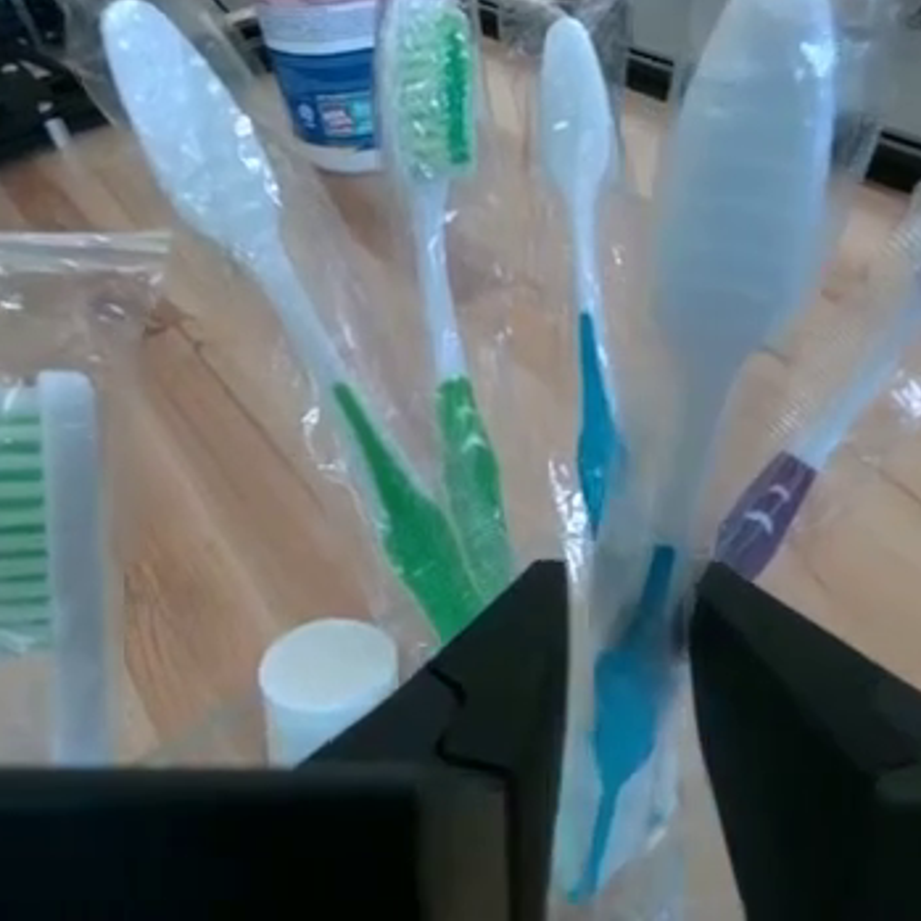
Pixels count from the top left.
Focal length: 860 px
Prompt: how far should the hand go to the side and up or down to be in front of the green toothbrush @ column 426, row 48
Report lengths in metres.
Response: Left by 0.030 m, up by 0.068 m

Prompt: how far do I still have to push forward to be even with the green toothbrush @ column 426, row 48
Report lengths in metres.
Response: 0.054 m

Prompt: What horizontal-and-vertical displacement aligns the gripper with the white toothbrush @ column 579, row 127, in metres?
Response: Left by 0.005 m, up by 0.056 m

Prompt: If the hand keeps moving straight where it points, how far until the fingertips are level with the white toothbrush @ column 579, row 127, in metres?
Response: 0.069 m

